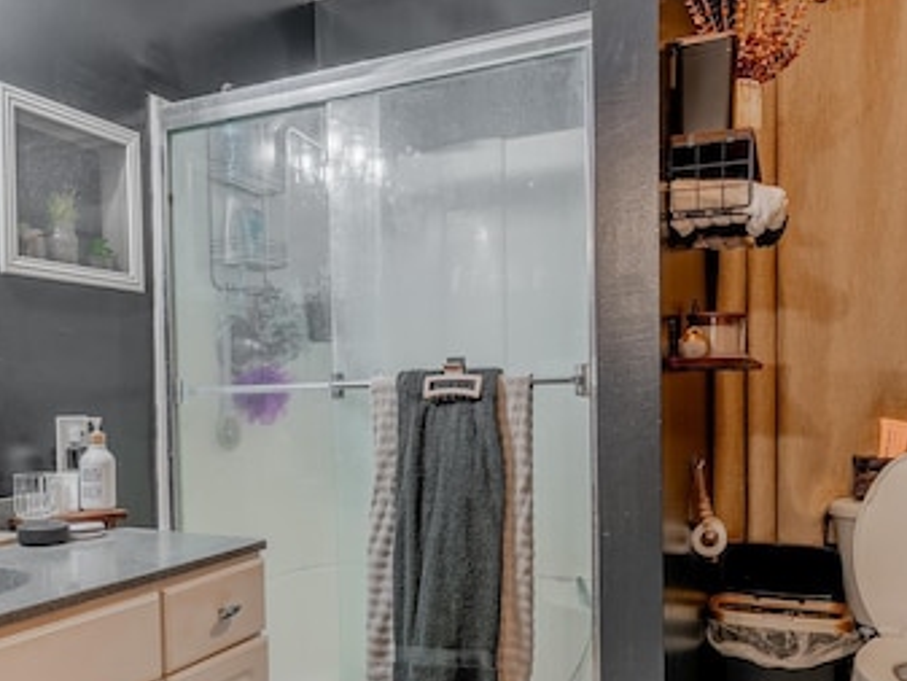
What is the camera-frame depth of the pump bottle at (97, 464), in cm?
191.8
